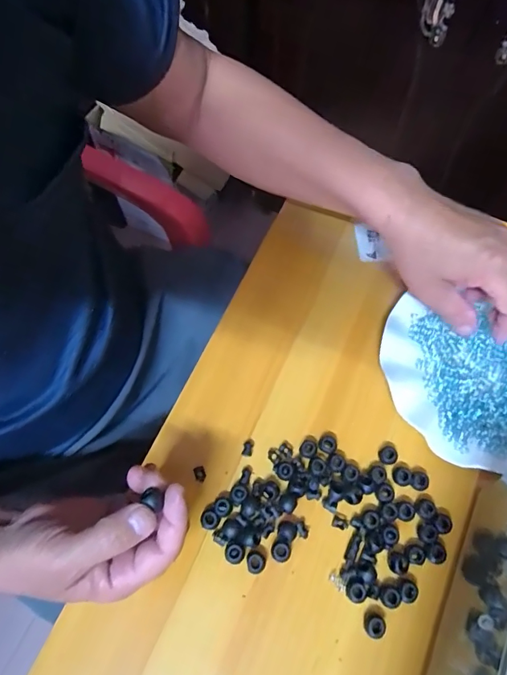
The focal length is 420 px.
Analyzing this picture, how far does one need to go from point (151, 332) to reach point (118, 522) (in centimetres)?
26.0

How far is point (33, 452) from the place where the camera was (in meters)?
0.404

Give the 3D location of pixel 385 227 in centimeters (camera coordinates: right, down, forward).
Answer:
(10.5, -8.7, 33.6)

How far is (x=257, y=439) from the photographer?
37.1 cm

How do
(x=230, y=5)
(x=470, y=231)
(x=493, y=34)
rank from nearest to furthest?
(x=470, y=231) < (x=493, y=34) < (x=230, y=5)

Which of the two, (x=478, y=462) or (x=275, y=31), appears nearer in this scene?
(x=478, y=462)

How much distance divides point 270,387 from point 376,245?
0.194m

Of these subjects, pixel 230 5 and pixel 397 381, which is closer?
pixel 397 381

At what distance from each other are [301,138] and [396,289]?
17.2 centimetres

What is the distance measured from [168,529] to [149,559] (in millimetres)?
23

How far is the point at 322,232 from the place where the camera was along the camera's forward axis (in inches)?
18.49

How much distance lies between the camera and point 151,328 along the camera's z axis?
489 millimetres

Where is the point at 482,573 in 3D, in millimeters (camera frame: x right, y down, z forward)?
(174, 180, 322)

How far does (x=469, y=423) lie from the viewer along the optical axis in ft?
1.177

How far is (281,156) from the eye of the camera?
0.360 meters

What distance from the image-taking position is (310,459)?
0.364 meters

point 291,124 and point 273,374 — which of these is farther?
point 273,374

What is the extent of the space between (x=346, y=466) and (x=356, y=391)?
6.8cm

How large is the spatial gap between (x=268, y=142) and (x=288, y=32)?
1.379 feet

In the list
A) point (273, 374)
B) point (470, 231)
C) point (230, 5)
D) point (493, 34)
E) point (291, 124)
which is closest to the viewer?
point (470, 231)

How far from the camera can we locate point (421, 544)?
33.1 centimetres

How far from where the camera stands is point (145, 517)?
0.267m

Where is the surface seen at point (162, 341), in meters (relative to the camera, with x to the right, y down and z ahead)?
(-0.105, 0.005, 0.488)
